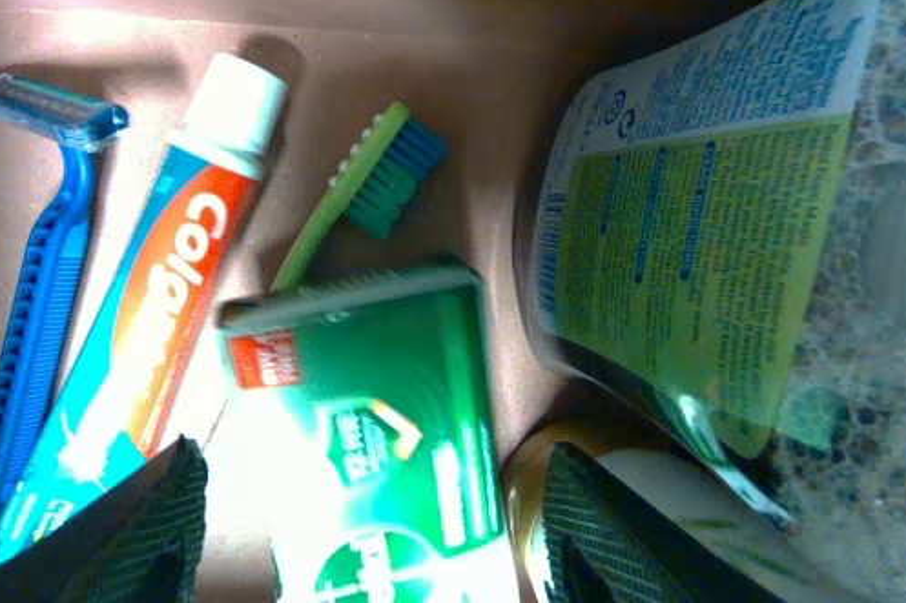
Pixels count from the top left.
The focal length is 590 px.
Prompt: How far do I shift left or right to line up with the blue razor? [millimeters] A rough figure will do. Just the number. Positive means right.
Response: -64

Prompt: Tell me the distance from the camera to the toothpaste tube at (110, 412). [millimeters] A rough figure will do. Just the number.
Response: 135

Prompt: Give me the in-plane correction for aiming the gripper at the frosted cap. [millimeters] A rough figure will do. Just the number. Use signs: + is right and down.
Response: -30, -52

